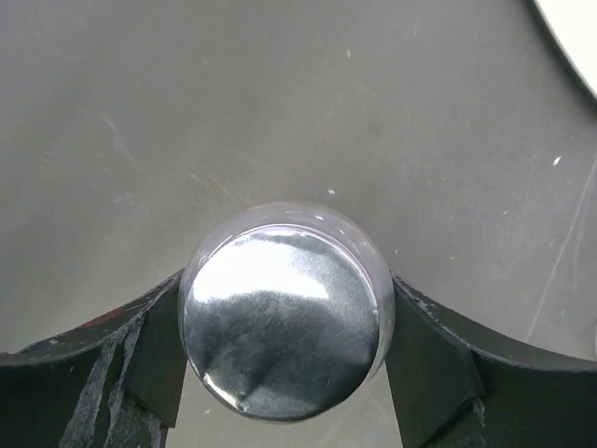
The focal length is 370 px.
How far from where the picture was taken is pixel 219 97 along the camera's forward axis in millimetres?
283

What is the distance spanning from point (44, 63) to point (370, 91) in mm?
269

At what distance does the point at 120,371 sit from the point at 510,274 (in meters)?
0.256

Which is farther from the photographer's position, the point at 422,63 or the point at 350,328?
the point at 422,63

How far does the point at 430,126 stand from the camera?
26.6cm

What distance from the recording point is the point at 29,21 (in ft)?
0.999

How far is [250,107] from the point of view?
28.0 centimetres

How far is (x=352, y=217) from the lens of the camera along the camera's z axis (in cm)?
26.7

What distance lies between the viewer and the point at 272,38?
11.13 inches

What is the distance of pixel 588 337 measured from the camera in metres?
0.246

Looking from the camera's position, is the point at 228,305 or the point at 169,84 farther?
the point at 169,84

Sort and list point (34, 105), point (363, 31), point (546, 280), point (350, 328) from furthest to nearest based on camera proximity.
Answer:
point (34, 105) > point (363, 31) > point (546, 280) > point (350, 328)

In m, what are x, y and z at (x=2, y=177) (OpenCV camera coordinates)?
(-0.243, -0.040, 0.296)

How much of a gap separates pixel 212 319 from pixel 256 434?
0.205 metres

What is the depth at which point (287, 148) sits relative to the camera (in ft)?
0.903

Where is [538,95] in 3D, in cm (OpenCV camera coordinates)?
(17.3, -9.5, 26.1)

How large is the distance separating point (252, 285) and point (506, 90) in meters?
0.259
